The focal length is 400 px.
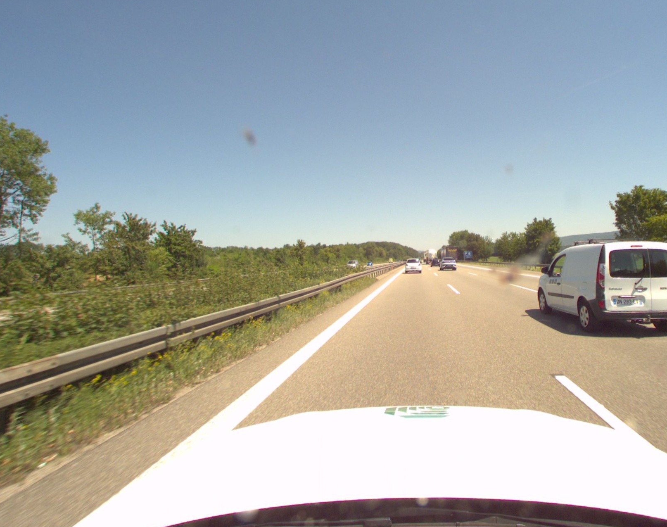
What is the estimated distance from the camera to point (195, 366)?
5.84 m

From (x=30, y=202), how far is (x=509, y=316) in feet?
107

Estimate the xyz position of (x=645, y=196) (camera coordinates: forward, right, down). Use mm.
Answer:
(28034, 25292, -5348)

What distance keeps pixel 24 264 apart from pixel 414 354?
105ft

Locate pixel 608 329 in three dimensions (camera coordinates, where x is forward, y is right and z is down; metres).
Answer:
(6.33, 4.88, 1.18)

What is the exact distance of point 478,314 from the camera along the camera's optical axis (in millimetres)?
10067

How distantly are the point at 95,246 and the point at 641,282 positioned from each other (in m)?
40.8

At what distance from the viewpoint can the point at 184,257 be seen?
157ft

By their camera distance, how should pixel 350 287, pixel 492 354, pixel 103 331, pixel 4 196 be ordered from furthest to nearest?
pixel 4 196
pixel 350 287
pixel 492 354
pixel 103 331

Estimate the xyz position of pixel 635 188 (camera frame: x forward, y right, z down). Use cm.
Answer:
(2954, 2560, -627)

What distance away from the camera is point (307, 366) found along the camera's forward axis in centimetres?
602

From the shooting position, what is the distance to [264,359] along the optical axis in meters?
6.61

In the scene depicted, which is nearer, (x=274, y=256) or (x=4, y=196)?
(x=4, y=196)

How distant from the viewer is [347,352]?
674 cm

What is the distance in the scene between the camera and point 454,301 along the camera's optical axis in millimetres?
13350

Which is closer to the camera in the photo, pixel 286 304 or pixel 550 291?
pixel 550 291

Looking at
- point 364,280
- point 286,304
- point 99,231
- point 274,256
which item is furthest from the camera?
point 274,256

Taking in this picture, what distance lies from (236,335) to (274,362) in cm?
152

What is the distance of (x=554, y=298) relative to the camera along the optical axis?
9.09 metres

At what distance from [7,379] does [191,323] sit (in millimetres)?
2602

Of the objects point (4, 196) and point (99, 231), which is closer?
point (4, 196)

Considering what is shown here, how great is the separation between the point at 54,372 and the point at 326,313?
786 cm

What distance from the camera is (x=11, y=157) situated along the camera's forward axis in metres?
28.1
